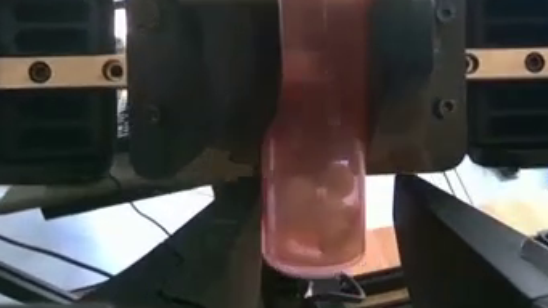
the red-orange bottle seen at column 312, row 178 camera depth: 11.8 centimeters.
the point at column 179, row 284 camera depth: 6.4 centimeters.
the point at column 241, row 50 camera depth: 11.6 centimeters.
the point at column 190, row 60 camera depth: 12.4 centimeters.
